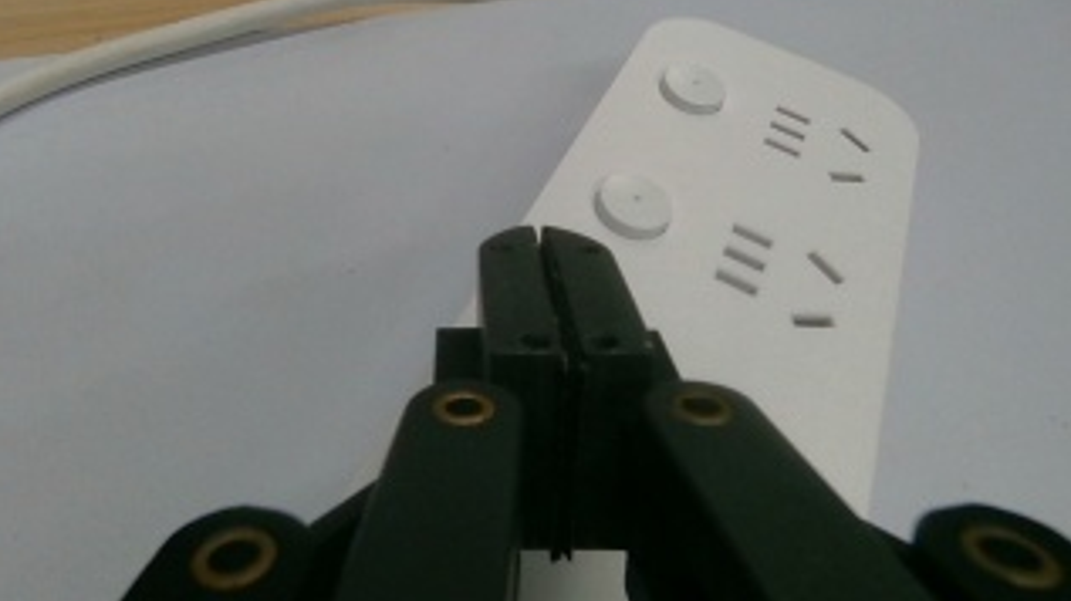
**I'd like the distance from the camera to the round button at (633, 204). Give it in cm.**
13.7

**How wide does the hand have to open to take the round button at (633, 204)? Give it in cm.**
1.4

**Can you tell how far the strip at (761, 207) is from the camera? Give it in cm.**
14.3

